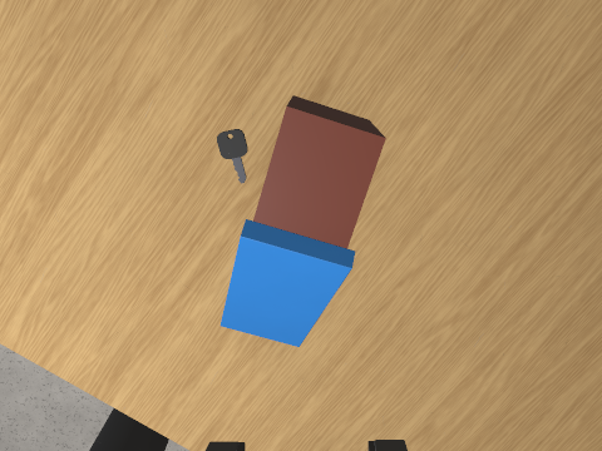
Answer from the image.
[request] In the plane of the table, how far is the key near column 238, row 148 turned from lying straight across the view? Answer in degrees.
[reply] about 77°
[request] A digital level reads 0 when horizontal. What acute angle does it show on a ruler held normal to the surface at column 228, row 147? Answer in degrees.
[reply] about 90°
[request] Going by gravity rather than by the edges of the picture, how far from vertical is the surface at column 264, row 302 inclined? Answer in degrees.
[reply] about 48°
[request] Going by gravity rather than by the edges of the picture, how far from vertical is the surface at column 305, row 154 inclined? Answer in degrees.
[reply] about 90°
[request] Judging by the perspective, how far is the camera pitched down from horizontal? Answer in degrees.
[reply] about 73°
